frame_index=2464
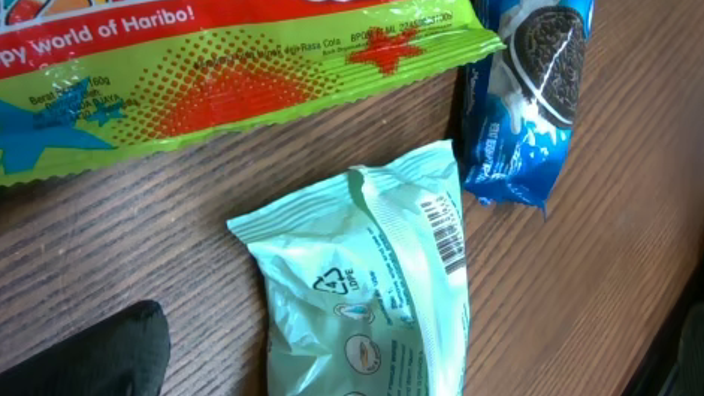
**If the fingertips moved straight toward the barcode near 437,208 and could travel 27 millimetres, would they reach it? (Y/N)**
N

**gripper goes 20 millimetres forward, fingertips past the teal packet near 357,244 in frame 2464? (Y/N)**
N

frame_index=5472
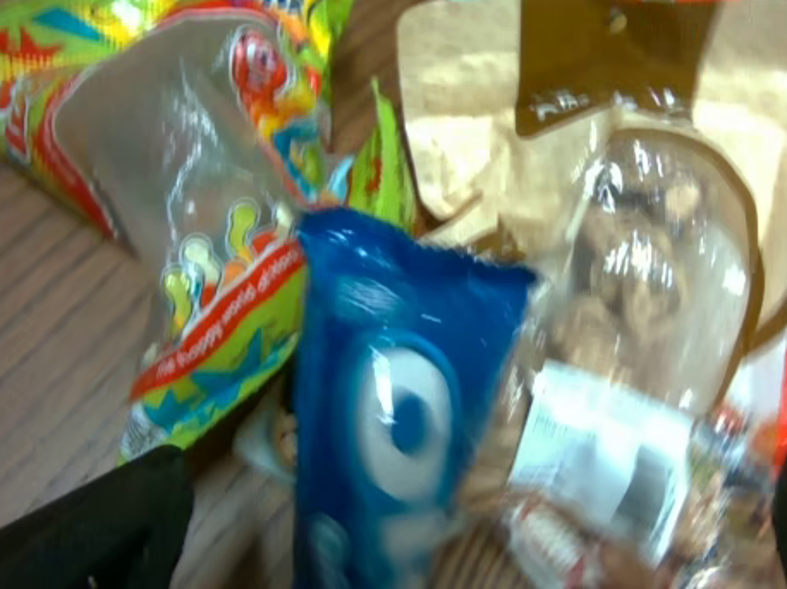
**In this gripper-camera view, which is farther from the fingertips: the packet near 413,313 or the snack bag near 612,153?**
the snack bag

